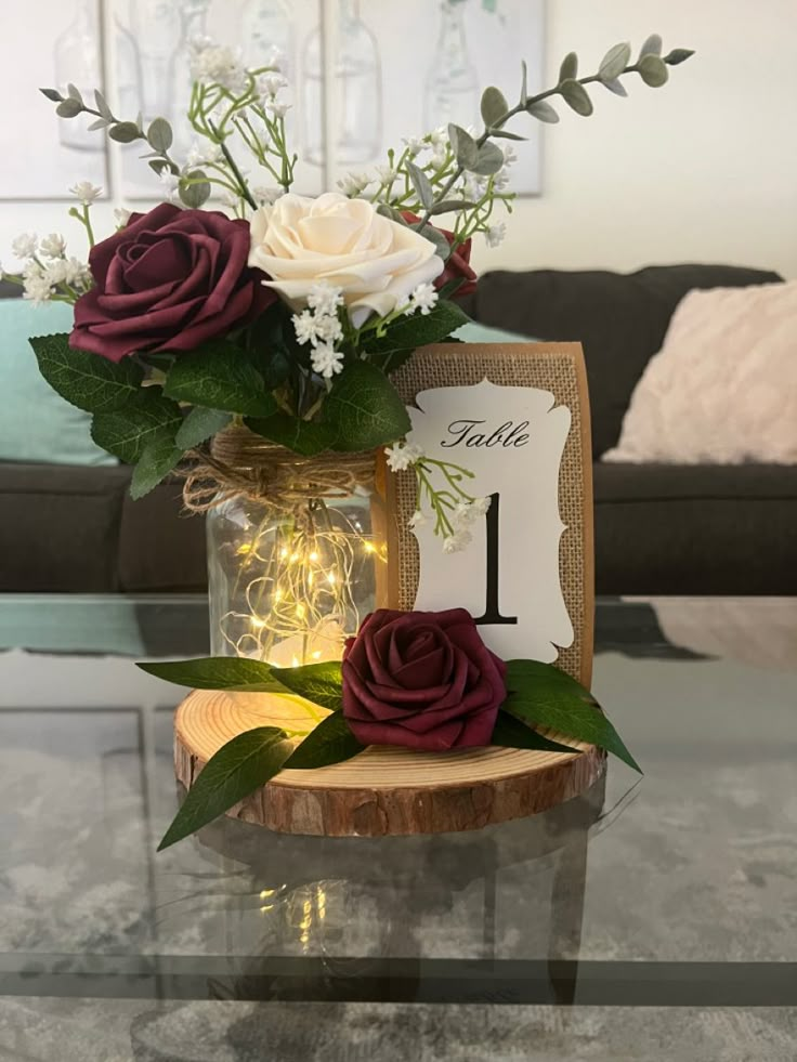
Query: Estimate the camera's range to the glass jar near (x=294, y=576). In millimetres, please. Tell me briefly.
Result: It's 813 millimeters away.
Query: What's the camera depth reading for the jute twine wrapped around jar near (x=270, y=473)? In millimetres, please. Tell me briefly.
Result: The depth is 772 millimeters.
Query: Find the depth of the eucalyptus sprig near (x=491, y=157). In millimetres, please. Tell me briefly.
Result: Somewhere near 724 millimeters.
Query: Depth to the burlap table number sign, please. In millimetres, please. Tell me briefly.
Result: Approximately 810 millimeters.
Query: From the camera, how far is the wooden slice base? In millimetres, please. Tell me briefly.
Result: Around 727 millimeters.
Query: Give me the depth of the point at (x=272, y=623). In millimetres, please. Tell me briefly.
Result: Depth: 829 millimeters.
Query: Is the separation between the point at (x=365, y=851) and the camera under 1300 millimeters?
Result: Yep.
